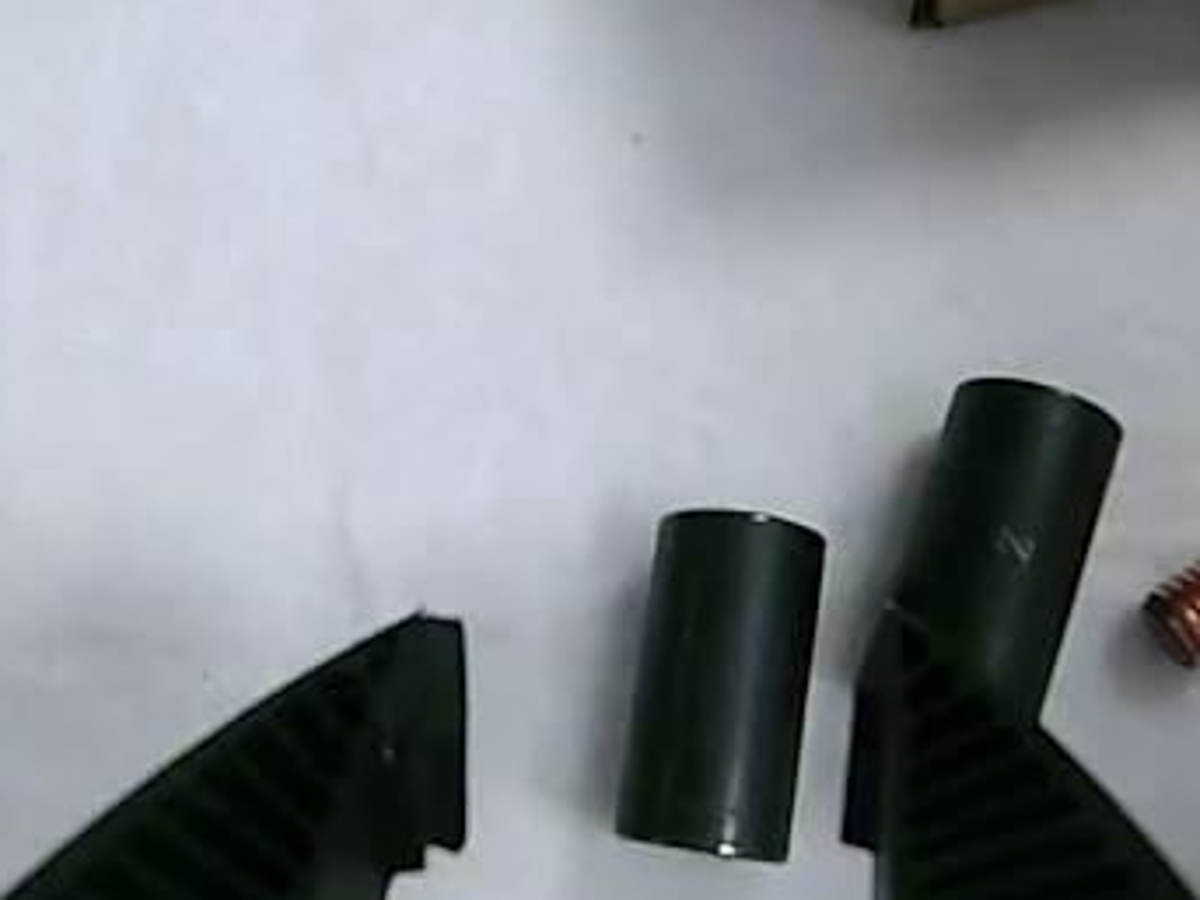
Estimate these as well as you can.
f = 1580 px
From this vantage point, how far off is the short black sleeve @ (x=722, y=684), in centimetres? 15.6 centimetres.
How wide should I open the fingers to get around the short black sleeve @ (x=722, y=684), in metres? 0.017 metres.
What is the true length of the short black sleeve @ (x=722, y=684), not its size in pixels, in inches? 1.3 inches.
